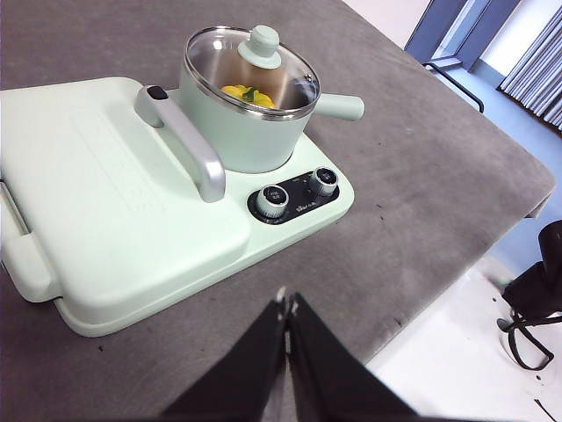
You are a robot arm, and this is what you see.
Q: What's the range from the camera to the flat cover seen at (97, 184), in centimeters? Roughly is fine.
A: 35
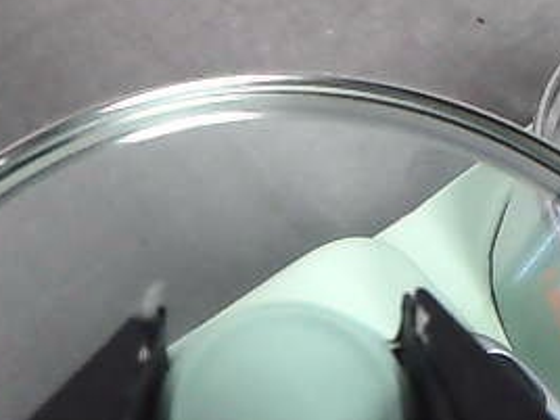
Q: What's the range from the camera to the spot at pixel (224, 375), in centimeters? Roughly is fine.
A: 10
